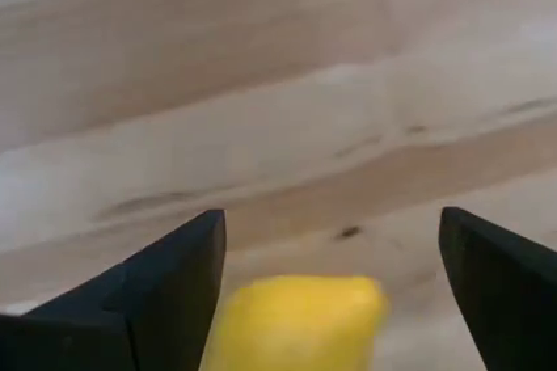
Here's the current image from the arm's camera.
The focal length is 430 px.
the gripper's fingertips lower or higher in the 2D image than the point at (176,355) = higher
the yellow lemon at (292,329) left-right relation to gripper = left
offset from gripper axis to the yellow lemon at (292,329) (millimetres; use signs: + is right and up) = [-12, -40]
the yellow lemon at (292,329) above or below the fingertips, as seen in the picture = below
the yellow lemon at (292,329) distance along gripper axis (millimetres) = 7
